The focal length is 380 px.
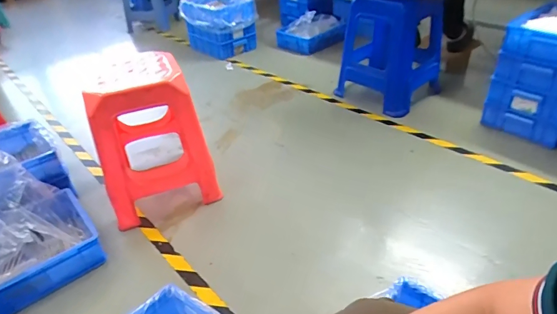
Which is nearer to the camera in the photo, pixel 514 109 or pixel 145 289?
pixel 145 289

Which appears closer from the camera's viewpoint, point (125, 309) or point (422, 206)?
point (125, 309)

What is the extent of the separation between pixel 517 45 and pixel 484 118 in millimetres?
326

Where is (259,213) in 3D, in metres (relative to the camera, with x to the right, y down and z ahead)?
(-0.068, 0.201, 1.339)

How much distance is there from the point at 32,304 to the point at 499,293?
1167mm

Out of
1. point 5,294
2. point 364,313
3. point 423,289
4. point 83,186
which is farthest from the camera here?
point 83,186

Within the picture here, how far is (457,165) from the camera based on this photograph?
4.399ft

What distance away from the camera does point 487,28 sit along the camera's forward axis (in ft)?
5.166

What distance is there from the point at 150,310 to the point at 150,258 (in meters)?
0.286

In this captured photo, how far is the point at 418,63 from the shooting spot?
1513mm

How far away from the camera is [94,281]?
3.642 ft

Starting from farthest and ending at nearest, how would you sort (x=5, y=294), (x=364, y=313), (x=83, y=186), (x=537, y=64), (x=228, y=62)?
(x=228, y=62) > (x=83, y=186) > (x=537, y=64) > (x=5, y=294) > (x=364, y=313)

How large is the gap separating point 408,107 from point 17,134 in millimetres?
1609

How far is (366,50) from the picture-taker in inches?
69.32

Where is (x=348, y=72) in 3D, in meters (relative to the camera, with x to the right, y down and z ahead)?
(0.372, -0.445, 1.991)

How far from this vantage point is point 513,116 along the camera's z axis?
1.325 m

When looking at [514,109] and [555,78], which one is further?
[514,109]

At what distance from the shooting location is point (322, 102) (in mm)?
1909

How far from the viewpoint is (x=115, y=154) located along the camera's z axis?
116.2 cm

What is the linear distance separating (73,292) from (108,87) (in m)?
0.655

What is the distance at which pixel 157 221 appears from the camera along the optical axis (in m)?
1.322

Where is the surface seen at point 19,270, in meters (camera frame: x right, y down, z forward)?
(-0.697, 0.305, 1.012)

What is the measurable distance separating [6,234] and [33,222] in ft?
0.256
